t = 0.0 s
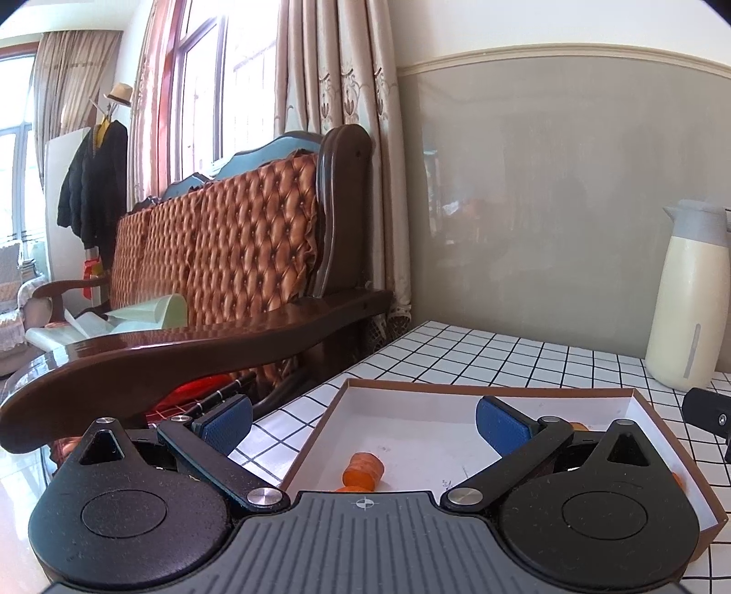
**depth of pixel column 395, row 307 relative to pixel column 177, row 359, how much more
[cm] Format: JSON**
{"result_cm": 37.8}

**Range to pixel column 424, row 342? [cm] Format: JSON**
{"result_cm": 56.8}

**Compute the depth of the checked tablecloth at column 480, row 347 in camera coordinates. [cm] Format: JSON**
{"result_cm": 53.8}

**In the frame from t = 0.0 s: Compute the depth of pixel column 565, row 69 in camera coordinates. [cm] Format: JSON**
{"result_cm": 40.8}

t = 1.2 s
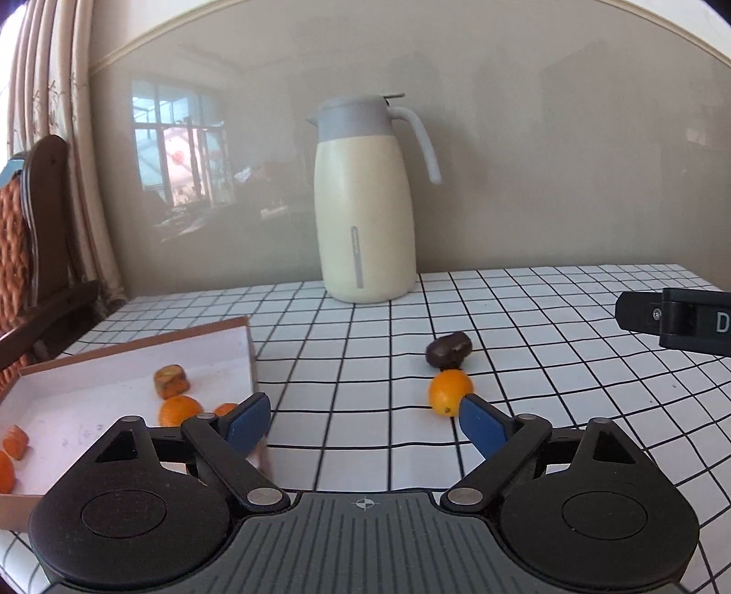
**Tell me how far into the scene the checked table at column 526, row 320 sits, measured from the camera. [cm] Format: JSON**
{"result_cm": 35.9}

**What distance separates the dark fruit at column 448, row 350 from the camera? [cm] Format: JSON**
{"result_cm": 27.8}

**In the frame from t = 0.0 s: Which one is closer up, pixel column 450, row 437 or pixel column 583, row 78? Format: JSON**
{"result": "pixel column 450, row 437"}

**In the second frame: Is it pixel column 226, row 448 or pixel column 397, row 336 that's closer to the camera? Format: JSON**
{"result": "pixel column 226, row 448"}

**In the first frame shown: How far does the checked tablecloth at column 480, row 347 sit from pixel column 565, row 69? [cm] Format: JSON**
{"result_cm": 53.4}

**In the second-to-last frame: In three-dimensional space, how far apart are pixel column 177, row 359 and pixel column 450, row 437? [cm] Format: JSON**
{"result_cm": 29.0}

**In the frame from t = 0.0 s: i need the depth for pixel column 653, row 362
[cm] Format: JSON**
{"result_cm": 36.3}

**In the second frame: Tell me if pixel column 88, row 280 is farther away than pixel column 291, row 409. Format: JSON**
{"result": true}

